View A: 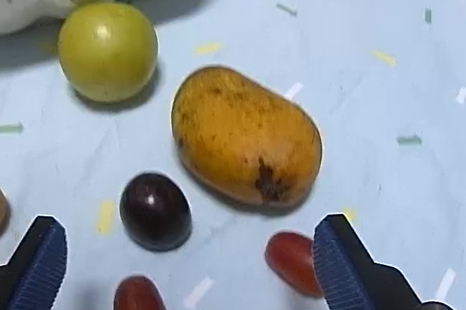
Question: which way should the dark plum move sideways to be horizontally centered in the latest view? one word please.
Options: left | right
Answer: right

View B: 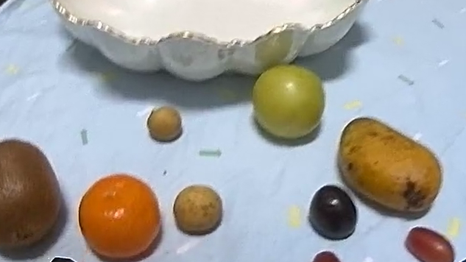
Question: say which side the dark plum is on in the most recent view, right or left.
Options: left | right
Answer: right

